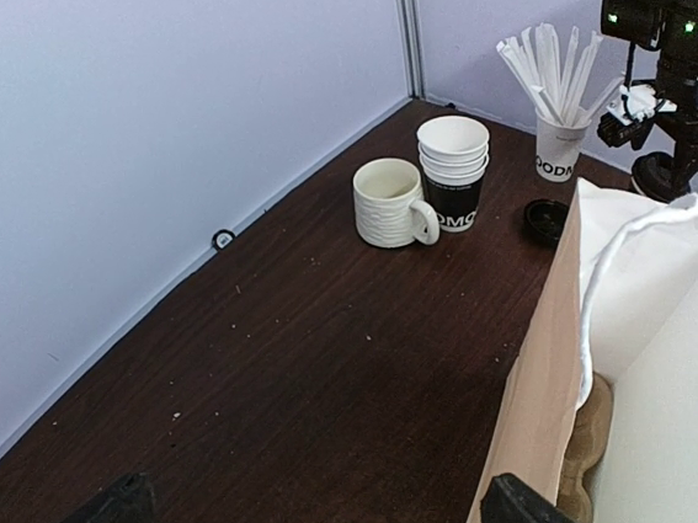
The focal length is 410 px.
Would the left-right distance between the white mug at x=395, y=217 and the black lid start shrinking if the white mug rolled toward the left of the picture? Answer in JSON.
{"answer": "no"}
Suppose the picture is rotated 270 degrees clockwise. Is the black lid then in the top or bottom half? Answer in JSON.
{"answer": "top"}
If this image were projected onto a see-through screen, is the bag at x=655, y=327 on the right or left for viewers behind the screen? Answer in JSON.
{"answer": "left"}
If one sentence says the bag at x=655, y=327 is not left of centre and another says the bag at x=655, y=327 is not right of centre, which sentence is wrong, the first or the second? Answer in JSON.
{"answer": "the second"}
